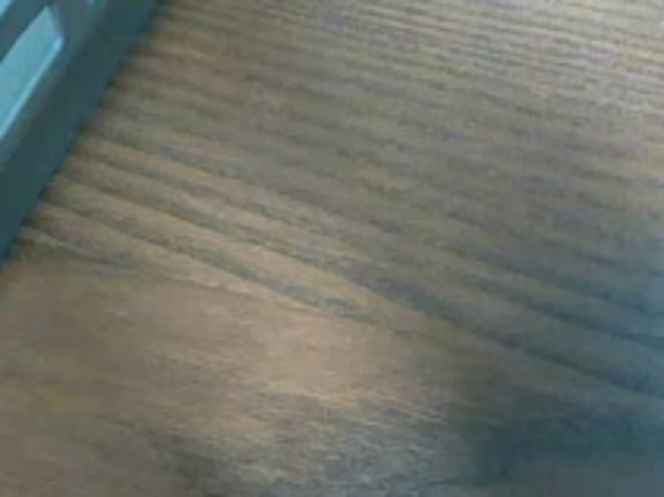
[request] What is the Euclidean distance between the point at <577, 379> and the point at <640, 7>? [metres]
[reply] about 0.095 m
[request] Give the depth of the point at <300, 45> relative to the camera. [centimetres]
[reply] about 24.8 cm
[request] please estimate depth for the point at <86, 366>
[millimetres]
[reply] about 212 mm
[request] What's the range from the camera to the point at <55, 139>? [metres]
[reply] about 0.222 m
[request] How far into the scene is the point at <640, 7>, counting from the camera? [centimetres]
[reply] about 24.8 cm
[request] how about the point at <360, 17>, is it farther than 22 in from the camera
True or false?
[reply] false
